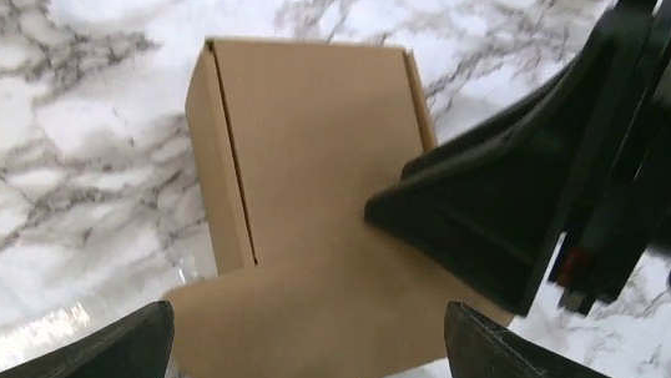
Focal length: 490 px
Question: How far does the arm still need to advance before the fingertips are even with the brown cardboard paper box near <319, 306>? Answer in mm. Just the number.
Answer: 32

